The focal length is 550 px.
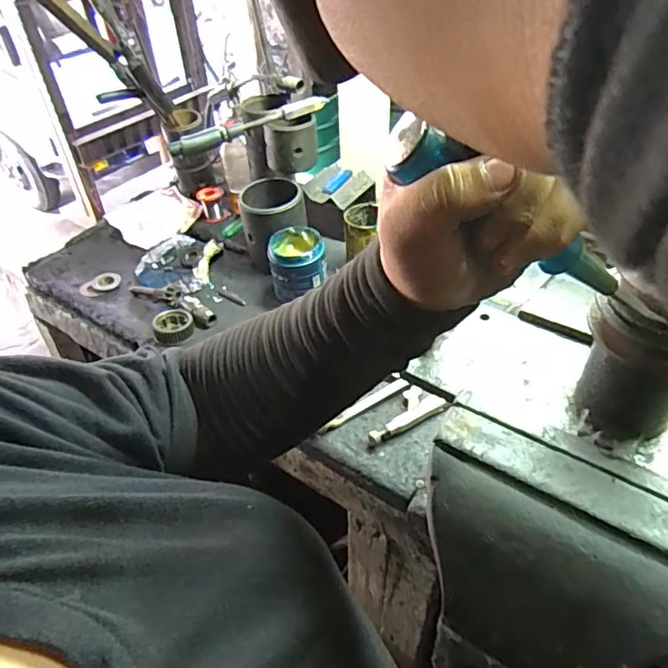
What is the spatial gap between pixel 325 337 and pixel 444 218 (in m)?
0.117

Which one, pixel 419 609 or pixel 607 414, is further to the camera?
pixel 419 609

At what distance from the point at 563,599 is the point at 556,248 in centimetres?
22.6

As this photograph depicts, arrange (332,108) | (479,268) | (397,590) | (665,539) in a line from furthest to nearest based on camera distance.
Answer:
(332,108), (397,590), (665,539), (479,268)

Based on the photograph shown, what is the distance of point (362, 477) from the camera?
0.684 meters

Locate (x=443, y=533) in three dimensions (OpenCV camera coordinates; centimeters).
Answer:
(7.4, 13.4, 36.7)

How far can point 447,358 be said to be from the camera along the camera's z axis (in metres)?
0.441

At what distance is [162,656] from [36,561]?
55 mm

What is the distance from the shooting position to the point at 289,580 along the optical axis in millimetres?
246

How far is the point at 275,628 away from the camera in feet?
0.728

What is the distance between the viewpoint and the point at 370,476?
0.677 m

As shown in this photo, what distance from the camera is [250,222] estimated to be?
0.942 metres

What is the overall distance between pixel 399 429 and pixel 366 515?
0.426 ft

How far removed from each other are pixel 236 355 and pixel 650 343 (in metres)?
0.243

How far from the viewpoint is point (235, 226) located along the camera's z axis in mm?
1106

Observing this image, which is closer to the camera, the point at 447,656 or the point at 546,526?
the point at 546,526

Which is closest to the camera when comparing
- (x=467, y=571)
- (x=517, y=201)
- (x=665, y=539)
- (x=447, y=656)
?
(x=517, y=201)

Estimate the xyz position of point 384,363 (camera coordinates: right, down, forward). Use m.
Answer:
(0.029, 0.016, 0.306)

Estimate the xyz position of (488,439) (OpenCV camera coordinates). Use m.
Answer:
(0.106, 0.072, 0.374)

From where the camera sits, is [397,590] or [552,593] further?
[397,590]

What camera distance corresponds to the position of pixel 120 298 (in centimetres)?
100.1

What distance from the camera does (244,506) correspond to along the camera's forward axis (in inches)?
10.63

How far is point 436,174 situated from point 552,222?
0.178 ft
